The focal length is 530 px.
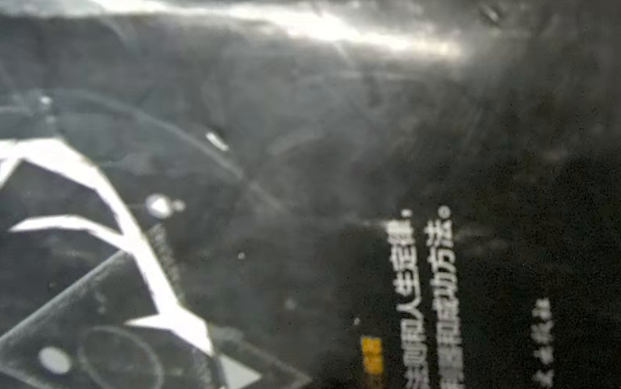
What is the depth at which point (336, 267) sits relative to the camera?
91 millimetres

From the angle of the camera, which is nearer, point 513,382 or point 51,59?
point 513,382

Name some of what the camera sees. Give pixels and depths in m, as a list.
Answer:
- book [282, 53]: 0.083 m

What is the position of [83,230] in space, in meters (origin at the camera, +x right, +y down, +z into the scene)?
(-0.038, 0.005, 0.113)

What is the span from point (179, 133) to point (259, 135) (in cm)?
1.5

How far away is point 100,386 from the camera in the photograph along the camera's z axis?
12.3 centimetres

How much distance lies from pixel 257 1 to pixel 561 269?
0.059 metres

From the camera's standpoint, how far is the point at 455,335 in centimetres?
8.5

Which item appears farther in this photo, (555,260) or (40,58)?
(40,58)

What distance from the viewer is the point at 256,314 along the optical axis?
0.101m

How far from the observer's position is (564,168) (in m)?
0.071

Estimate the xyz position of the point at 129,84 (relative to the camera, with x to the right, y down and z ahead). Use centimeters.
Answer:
(-2.7, -1.7, 9.7)

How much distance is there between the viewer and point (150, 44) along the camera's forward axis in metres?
0.092

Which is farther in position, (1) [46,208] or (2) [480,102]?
(1) [46,208]

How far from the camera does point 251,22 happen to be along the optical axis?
0.273 ft

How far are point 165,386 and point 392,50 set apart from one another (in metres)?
0.076

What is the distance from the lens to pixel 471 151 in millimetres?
76
